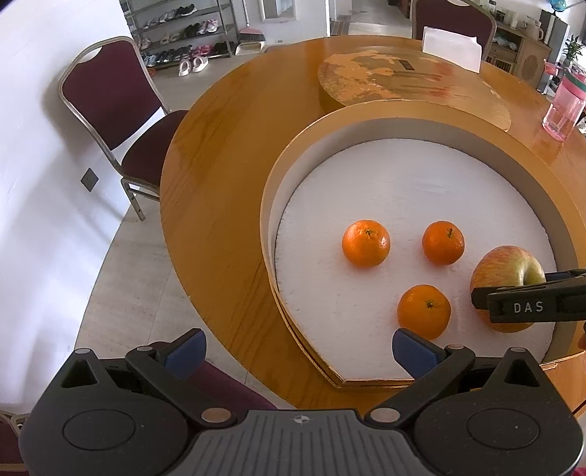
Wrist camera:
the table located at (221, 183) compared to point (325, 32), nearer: The table located at (221, 183).
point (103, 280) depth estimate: 48.0 inches.
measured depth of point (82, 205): 43.7 inches.
